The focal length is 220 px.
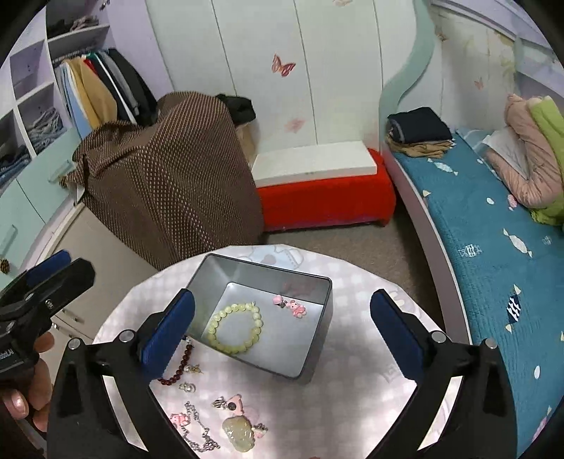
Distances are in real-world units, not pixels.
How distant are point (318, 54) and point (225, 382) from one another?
1232 millimetres

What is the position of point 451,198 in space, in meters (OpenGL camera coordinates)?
(0.656, 0.122, -0.647)

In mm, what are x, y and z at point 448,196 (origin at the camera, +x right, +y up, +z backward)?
(646, 127, -654)

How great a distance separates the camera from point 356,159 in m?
1.000

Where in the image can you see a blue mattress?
(494, 230)

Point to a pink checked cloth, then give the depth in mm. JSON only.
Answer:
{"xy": [353, 399], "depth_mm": 156}

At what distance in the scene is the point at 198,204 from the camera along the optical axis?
618 mm

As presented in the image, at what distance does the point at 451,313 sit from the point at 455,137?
1.069 m

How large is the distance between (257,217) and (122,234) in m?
0.635

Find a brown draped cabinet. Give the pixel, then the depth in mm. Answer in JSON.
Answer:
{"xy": [169, 177], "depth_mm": 519}

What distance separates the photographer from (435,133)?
2.537 ft

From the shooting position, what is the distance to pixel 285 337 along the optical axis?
0.218 meters

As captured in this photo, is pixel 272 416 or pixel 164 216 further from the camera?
pixel 164 216

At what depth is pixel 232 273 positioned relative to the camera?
252mm

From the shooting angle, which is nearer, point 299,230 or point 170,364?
point 170,364

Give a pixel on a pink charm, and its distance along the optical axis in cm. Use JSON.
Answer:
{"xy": [294, 306], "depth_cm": 23.9}

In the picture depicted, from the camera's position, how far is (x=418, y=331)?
0.217 ft

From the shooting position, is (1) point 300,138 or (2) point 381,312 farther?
(1) point 300,138

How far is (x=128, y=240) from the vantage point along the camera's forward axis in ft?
2.555

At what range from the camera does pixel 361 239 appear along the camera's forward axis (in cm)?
113.6

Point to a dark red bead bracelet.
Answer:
(178, 365)

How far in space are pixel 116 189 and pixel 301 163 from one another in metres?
0.853

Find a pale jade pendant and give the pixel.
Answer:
(240, 433)
